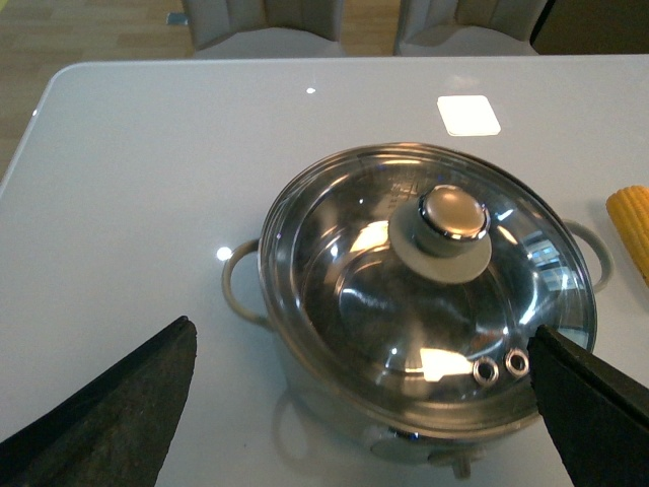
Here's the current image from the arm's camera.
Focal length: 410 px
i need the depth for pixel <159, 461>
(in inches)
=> 3.4
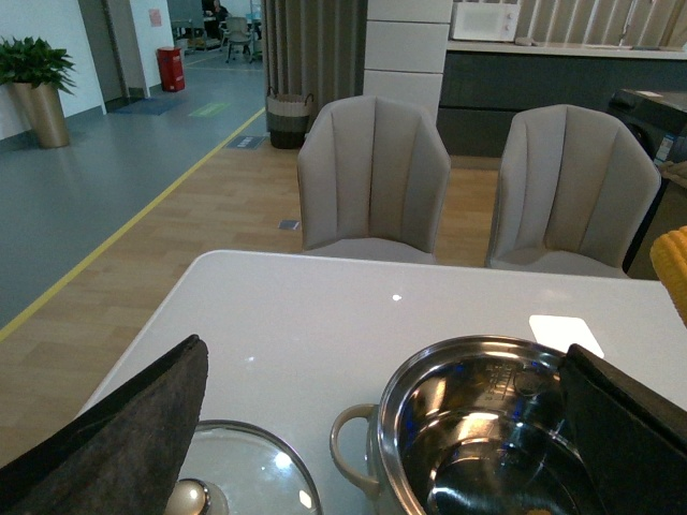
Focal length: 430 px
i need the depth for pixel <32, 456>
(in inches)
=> 2.5
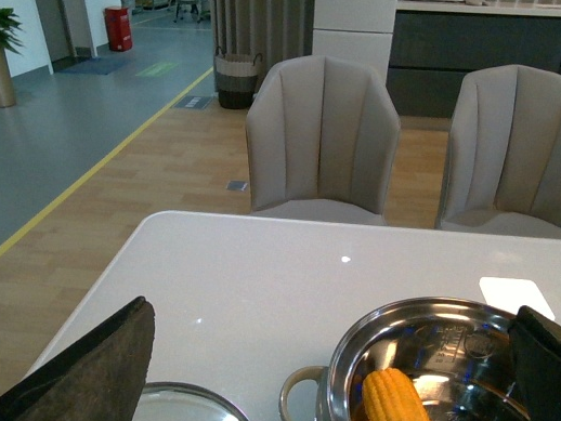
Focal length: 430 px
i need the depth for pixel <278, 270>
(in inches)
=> 27.8
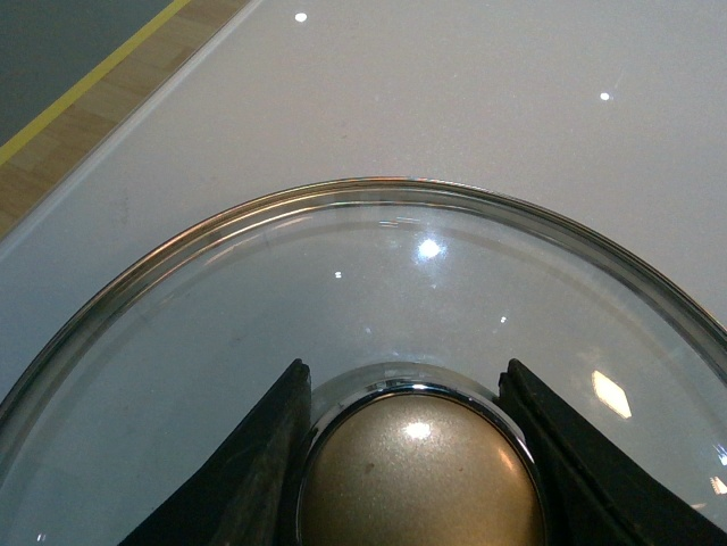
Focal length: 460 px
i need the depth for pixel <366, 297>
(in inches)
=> 6.9
